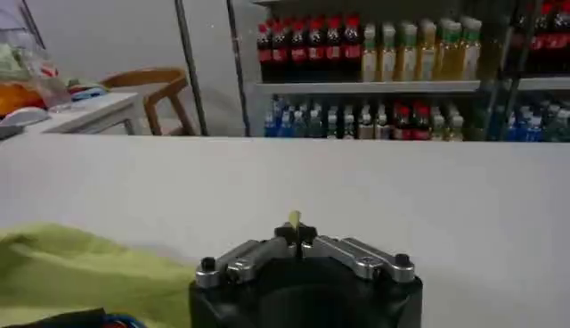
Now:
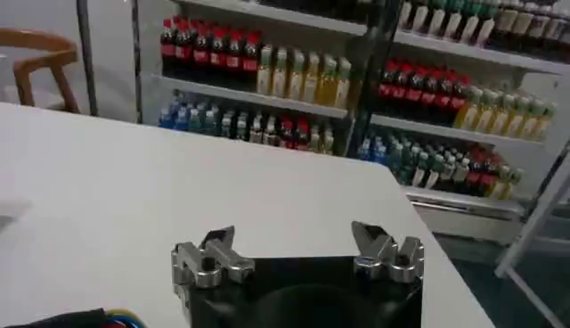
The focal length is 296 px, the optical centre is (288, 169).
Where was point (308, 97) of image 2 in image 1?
[427, 74]
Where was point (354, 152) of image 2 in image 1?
[498, 130]
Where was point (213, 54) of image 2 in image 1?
[311, 49]
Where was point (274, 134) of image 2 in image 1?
[388, 124]
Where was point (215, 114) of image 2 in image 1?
[320, 113]
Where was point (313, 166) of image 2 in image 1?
[486, 161]
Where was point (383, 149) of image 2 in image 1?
[536, 120]
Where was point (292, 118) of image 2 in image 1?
[407, 103]
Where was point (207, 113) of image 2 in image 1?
[311, 113]
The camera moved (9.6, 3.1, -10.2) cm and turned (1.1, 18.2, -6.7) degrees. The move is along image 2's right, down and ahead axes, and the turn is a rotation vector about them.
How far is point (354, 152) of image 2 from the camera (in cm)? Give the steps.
Match in image 1: (498, 130)
Lens distortion: small
Without the rotation = (498, 130) rotated by (-1.1, -18.2, 6.7) degrees = (382, 157)
Disparity in x = 382 − 354 = 28 px
Pixels from centre = 382 − 288 = 94 px
Depth = (focal length × move right − pixels from centre × move ahead) / disparity = (296 × 9.6 − 94 × (-10.2)) / 28 = (2841.6 − (-958.8)) / 28 = 3800.4 / 28 = 135.7 cm
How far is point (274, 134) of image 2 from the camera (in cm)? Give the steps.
Match in image 1: (388, 124)
Lens distortion: small
Without the rotation = (388, 124) rotated by (-1.1, -18.2, 6.7) degrees = (294, 138)
Disparity in x = 294 − 274 = 20 px
Pixels from centre = 294 − 288 = 6 px
Depth = (focal length × move right − pixels from centre × move ahead) / disparity = (296 × 9.6 − 6 × (-10.2)) / 20 = (2841.6 − (-61.2)) / 20 = 2902.8 / 20 = 145.1 cm
